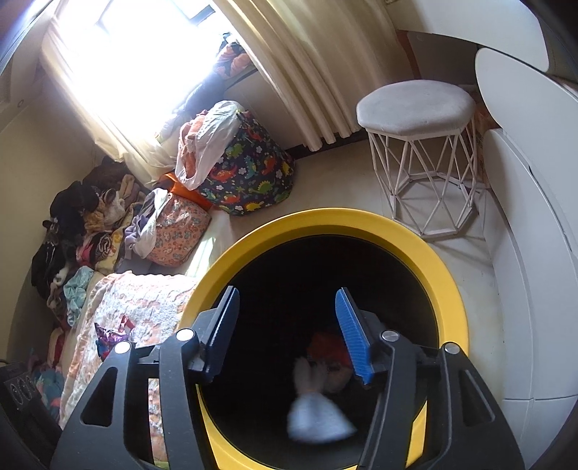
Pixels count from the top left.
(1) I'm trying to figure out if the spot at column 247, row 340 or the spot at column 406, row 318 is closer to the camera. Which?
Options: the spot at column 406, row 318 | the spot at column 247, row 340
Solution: the spot at column 406, row 318
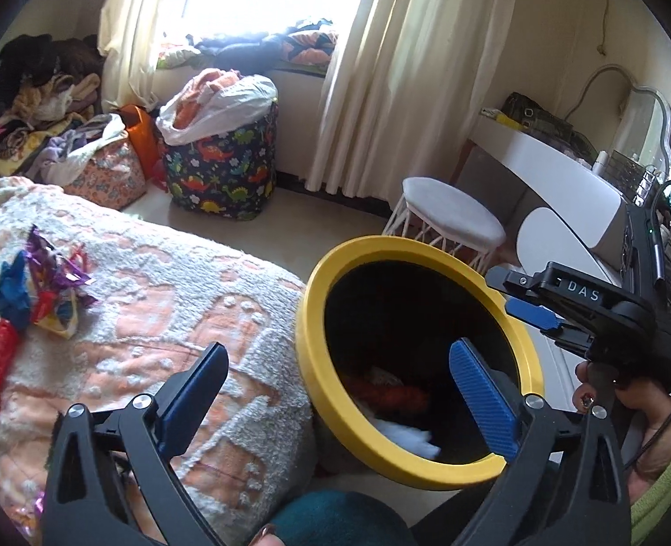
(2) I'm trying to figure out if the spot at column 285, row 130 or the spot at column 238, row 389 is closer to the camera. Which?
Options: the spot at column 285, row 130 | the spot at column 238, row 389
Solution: the spot at column 238, row 389
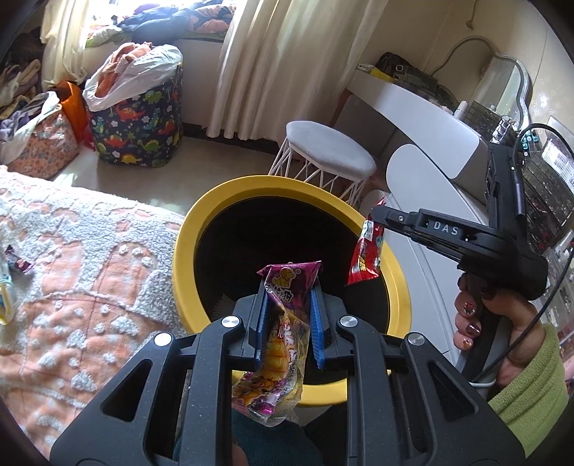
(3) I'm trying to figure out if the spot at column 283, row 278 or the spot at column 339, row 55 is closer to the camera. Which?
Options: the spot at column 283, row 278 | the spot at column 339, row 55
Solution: the spot at column 283, row 278
